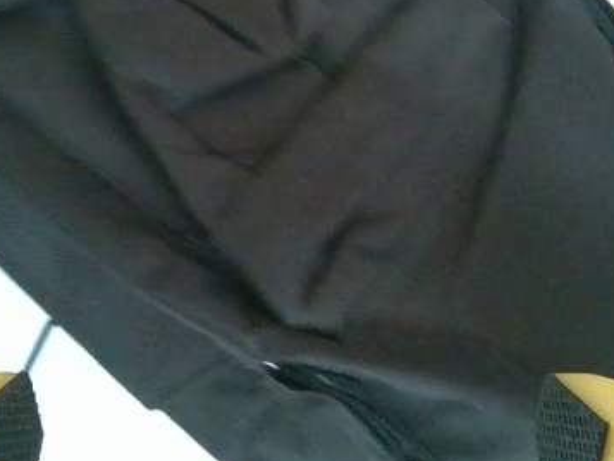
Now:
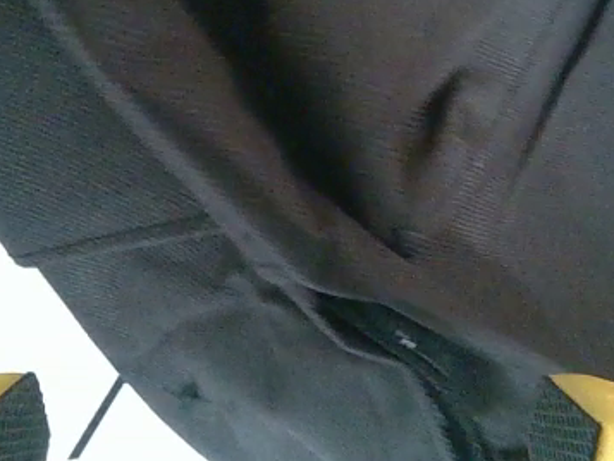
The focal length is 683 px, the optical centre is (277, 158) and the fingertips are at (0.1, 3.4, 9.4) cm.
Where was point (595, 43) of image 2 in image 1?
[500, 157]
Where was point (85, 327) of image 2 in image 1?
[202, 445]
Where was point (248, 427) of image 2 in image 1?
out of view
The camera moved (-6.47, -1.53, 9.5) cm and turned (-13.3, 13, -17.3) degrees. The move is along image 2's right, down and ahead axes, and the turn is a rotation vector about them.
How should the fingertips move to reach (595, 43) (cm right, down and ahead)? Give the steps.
Same point in image 1: (500, 157)
Lens distortion: small
Without the rotation = (500, 157) rotated by (13.3, -13, 17.3) degrees = (356, 44)
Shift in x = 356 − 595 = -239 px
Pixels from centre = 356 − 277 = 79 px
Depth = (focal length × move right − pixels from centre × move ahead) / shift = (683 × (-6.47) − 79 × 9.5) / (-239) = (-4419.01 − 750.5) / (-239) = -5169.51 / (-239) = 21.6 cm
Right of the camera ≈ 10.2 cm
Down from the camera ≈ -3.7 cm
Offset = (right, down, depth) − fingertips = (10.2, -3.7, 21.6) − (0.1, 3.4, 9.4) = (10.1, -7.1, 12.2) cm
Between the fingers? no
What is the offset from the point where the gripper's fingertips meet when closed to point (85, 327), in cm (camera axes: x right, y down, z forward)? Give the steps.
Same point in image 1: (202, 445)
Lens distortion: small
Without the rotation = (202, 445) rotated by (13.3, -13, 17.3) degrees = (-10, 228)
Shift in y = 228 − 327 = -99 px
Pixels from centre = 228 − 158 = 70 px
Depth = (focal length × move down − pixels from centre × move ahead) / shift = (683 × (-1.53) − 70 × 9.5) / (-99) = (-1044.99 − 665) / (-99) = -1709.99 / (-99) = 17.3 cm
Right of the camera = (x − centre x) × depth / focal length = (85 − 277) × 17.3 / 683 = -4.9 cm
Down from the camera = (y − centre y) × depth / focal length = (327 − 158) × 17.3 / 683 = 4.3 cm
Offset = (right, down, depth) − fingertips = (-4.9, 4.3, 17.3) − (0.1, 3.4, 9.4) = (-5.0, 0.9, 7.9) cm
Between the fingers? no
